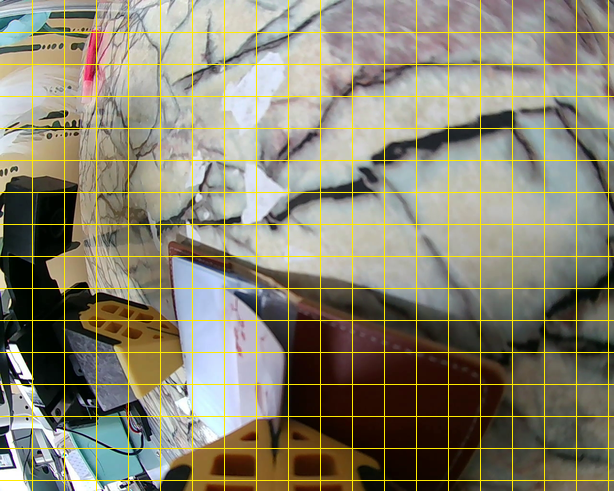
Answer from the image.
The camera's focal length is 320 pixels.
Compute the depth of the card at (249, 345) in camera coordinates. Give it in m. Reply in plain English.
It's roughly 0.10 metres from the lens.

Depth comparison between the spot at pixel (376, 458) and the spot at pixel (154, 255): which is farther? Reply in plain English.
The spot at pixel (154, 255), it's more distant.

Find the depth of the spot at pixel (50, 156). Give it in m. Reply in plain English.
Its depth is about 0.54 metres.

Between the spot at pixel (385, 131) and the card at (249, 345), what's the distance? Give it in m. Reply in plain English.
I'd say 0.08 metres.

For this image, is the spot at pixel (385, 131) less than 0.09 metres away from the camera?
Yes.

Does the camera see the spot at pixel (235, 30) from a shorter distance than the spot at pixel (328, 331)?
No.

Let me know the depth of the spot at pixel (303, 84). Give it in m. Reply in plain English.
I'd estimate 0.08 metres.

